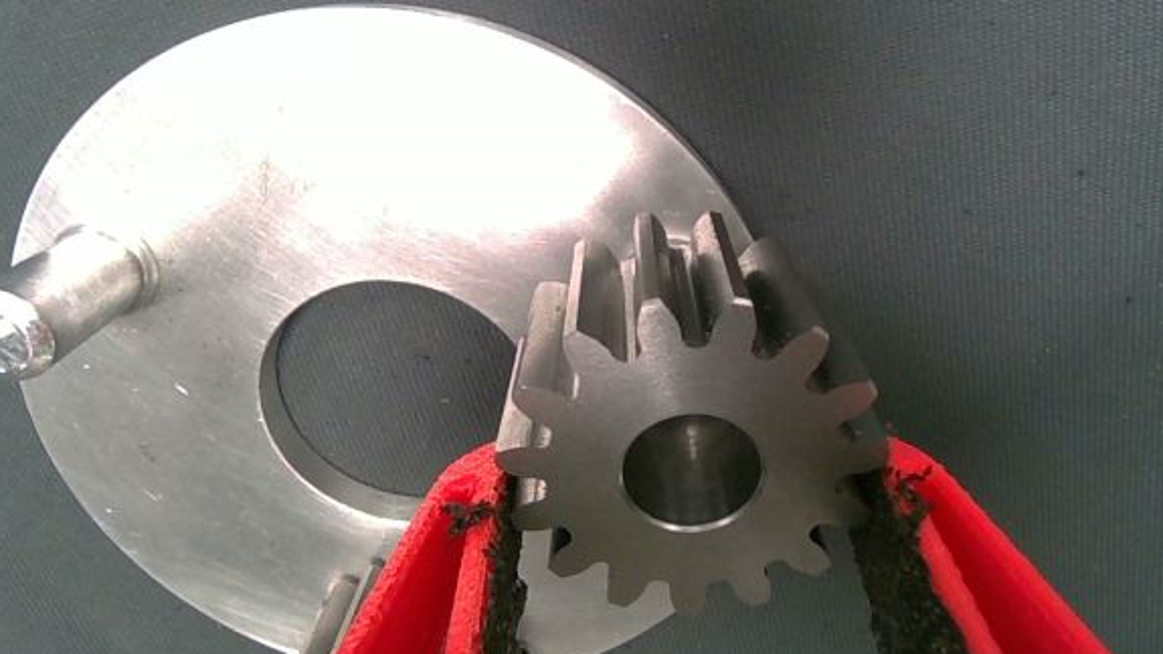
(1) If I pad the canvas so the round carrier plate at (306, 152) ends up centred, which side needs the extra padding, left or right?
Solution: left
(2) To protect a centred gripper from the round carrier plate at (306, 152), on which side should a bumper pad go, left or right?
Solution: left
